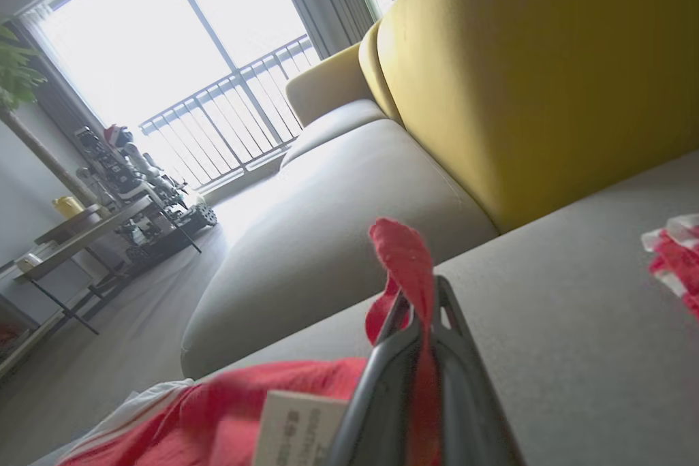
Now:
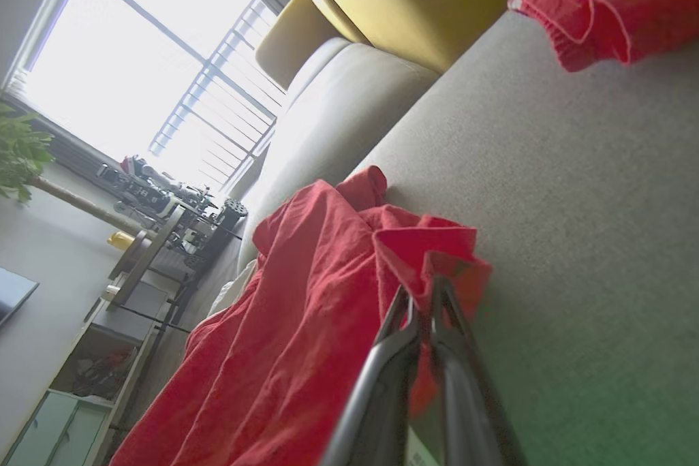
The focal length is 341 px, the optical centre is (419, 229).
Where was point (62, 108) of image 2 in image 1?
[72, 56]
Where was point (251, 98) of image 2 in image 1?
[264, 117]
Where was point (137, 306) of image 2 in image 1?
[52, 286]
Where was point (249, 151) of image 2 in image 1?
[243, 163]
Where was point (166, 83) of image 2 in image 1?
[188, 73]
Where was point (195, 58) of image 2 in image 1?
[226, 63]
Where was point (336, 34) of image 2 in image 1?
[372, 99]
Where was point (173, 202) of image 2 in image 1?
[142, 188]
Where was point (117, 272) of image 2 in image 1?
[47, 238]
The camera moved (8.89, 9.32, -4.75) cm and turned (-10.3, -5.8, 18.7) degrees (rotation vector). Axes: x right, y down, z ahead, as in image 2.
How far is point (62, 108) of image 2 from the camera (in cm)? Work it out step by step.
In image 1: (72, 56)
Lens distortion: too large to triangulate
Depth by eye ~ 258.8 cm
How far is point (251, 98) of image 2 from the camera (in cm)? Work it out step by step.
In image 1: (264, 117)
Lens distortion: small
Corrected for the turn = (264, 117) rotated by (10.3, 5.8, -18.7) degrees = (258, 105)
Shift in x = 258 - 251 = 7 px, too small to triangulate
Depth by eye ~ 300.6 cm
